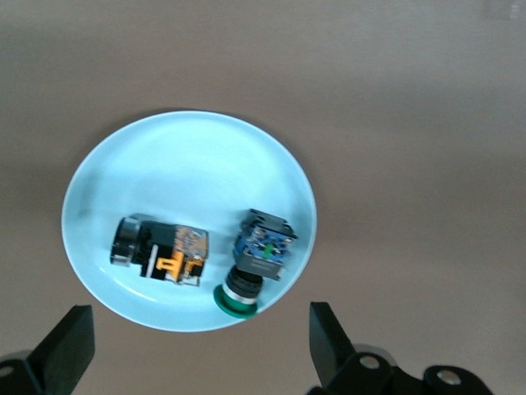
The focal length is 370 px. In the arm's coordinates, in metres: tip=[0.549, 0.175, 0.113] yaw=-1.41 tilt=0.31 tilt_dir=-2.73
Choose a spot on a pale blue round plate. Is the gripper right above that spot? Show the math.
Pale blue round plate: pixel (193, 168)
Spot straight below the gripper: (199, 193)
Gap right in the image ~ -0.004 m
Gap up in the image ~ 0.020 m
Image right, in the arm's axes = (cos(yaw), sin(yaw)) = (cos(-1.41), sin(-1.41)) = (0.160, -0.987)
Image up, in the arm's axes = (-sin(yaw), cos(yaw)) = (0.987, 0.160)
Move = gap right * image right + gap up * image up = -0.004 * (0.160, -0.987) + 0.020 * (0.987, 0.160) = (0.019, 0.007) m
Goal = tip + move = (0.549, 0.175) + (0.019, 0.007) = (0.568, 0.182) m
Distance to move = sqrt(0.019**2 + 0.007**2) = 0.02025 m
Lined up (within 0.02 m)? 0.02025 >= 0.02, so no
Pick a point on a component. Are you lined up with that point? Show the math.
Component: pixel (170, 252)
Spot straight below the gripper: (199, 193)
Gap right in the image ~ -0.023 m
Gap up in the image ~ -0.028 m
Image right, in the arm's axes = (cos(yaw), sin(yaw)) = (cos(-1.41), sin(-1.41)) = (0.160, -0.987)
Image up, in the arm's axes = (-sin(yaw), cos(yaw)) = (0.987, 0.160)
Move = gap right * image right + gap up * image up = -0.023 * (0.160, -0.987) + (-0.028) * (0.987, 0.160) = (-0.031, 0.018) m
Goal = tip + move = (0.549, 0.175) + (-0.031, 0.018) = (0.518, 0.193) m
Distance to move = sqrt((-0.031)**2 + 0.018**2) = 0.036 m
Lined up (within 0.02 m)? 0.036 >= 0.02, so no
